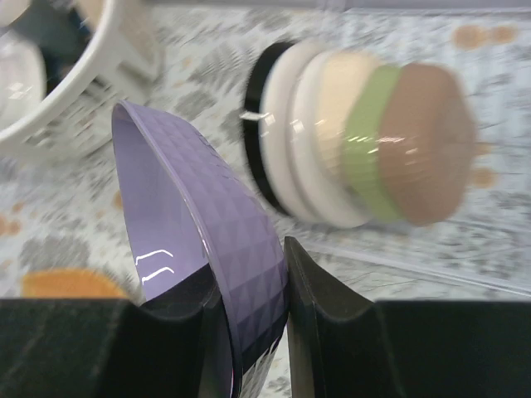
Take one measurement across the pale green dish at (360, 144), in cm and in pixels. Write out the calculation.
Physical size ~ 12.9 cm
Edge pixels: (370, 77), (372, 213)
Apparent size = sqrt((372 - 370)**2 + (213 - 77)**2) = 136 px
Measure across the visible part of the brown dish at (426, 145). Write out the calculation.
Physical size ~ 14.6 cm
Edge pixels: (421, 225), (432, 65)
Apparent size = sqrt((432 - 421)**2 + (225 - 65)**2) = 160 px
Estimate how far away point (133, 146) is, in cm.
17.6
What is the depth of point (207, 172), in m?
0.112
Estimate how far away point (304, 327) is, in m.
0.078
